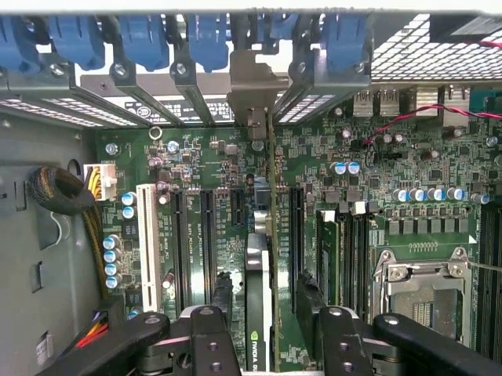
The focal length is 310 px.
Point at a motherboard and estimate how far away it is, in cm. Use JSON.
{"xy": [379, 218], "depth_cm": 22.3}
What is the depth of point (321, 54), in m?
0.104
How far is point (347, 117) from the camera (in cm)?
21.3
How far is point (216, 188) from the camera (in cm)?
21.6
